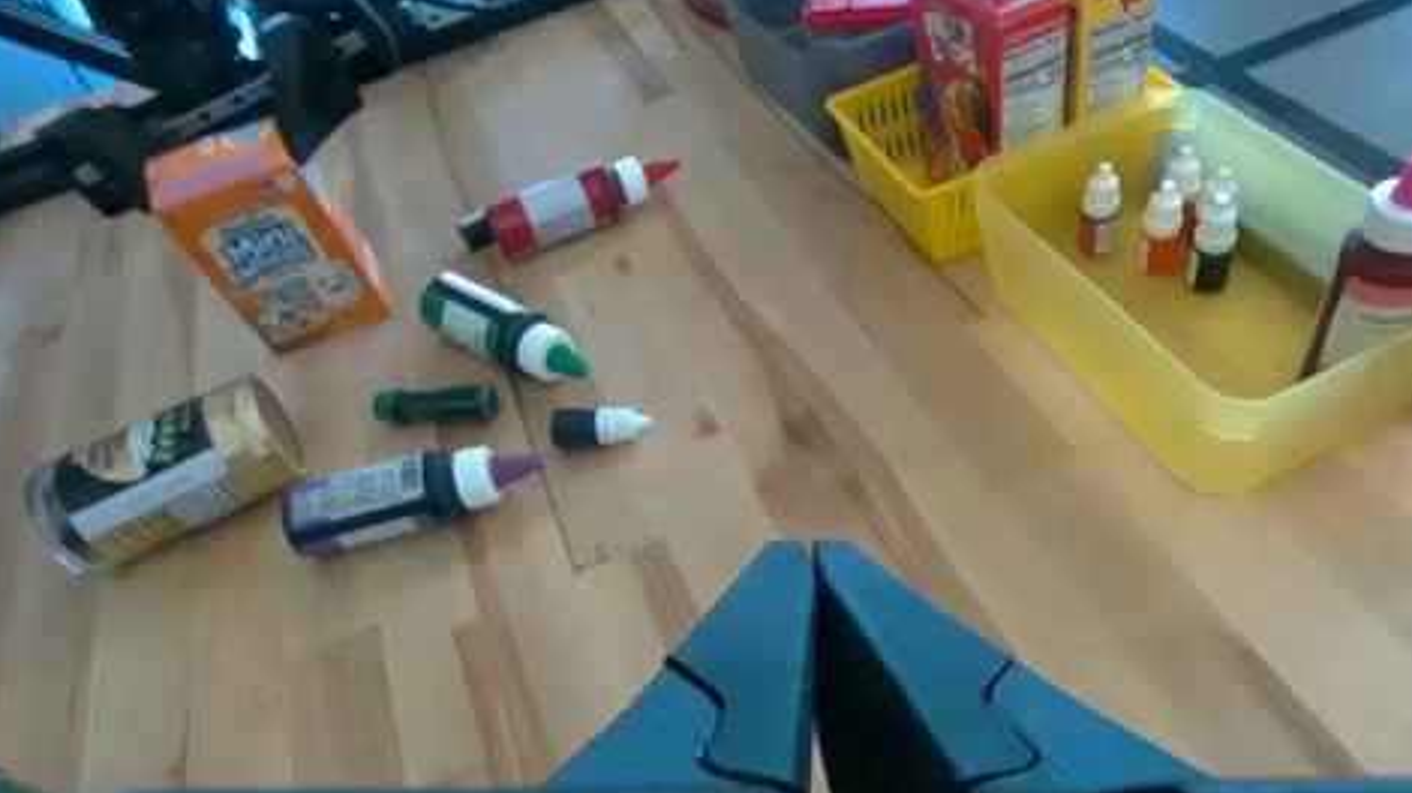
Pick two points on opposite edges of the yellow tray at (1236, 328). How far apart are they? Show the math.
Real span ~ 18.9 cm
Edge pixels: (1085, 124), (1383, 421)
Span in the image = sqrt((1383 - 1085)**2 + (421 - 124)**2) = 421 px
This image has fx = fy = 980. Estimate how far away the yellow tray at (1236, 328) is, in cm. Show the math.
Depth = focal length * real span / span in the image = 980 * 18.9 / 421 = 44.0 cm
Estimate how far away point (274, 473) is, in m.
0.47
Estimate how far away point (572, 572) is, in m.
0.43
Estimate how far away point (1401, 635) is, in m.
0.34
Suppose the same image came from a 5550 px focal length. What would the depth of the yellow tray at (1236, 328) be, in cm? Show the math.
Depth = focal length * real span / span in the image = 5550 * 18.9 / 421 = 249.2 cm
